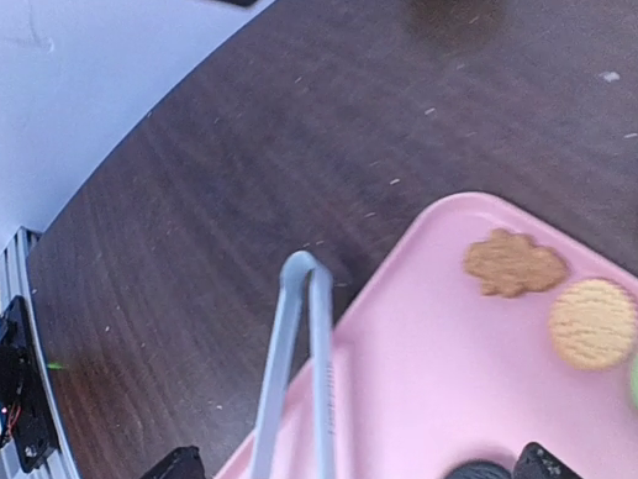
Next, the distance between point (x=40, y=294) and point (x=354, y=345). (in cm)
Answer:
37.4 centimeters
Can you measure point (x=164, y=266) to point (x=465, y=69), in cm?
Answer:
28.5 centimeters
I'd like the distance from the camera to point (x=40, y=294). (in cm)
Answer:
39.9 centimeters
How far does the camera sit from point (x=354, y=345), in cm?
Answer:
23.5 centimeters
Tell me if point (x=465, y=69) is beyond 20 centimeters from the camera. Write 1 for yes and 0 for no.
Answer:
1
Can you estimate how far point (x=127, y=421) is from point (x=401, y=231), in cm?
Answer:
25.0 centimeters
distance camera point (x=401, y=231)
(in cm)
Answer:
25.7 centimeters
